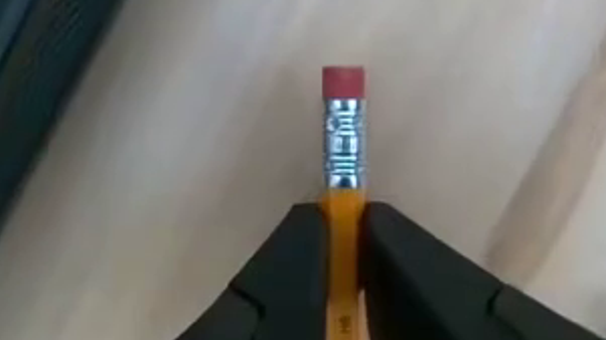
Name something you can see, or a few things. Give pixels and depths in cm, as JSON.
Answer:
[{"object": "orange pencil", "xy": [339, 216], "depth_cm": 9.9}]

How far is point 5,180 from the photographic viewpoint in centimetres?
10.9

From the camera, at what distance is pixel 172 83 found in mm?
114

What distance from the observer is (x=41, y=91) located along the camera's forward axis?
10.6 cm

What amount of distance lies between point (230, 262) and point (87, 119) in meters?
0.04

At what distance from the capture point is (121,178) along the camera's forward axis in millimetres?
115

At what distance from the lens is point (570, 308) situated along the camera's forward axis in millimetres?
119

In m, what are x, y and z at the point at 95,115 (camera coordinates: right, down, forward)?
(-0.037, -0.010, 0.114)

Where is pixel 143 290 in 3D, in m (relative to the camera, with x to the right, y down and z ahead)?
(-0.028, 0.021, 0.117)

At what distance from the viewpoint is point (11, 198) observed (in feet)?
0.37

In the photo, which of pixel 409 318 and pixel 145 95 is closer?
pixel 409 318

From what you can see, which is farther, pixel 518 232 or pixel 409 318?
pixel 518 232

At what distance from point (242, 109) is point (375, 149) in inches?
0.96

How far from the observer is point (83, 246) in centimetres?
11.6

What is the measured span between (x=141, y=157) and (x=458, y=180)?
0.184 ft

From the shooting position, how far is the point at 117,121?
0.375 ft

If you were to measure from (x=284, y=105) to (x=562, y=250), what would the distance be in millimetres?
55
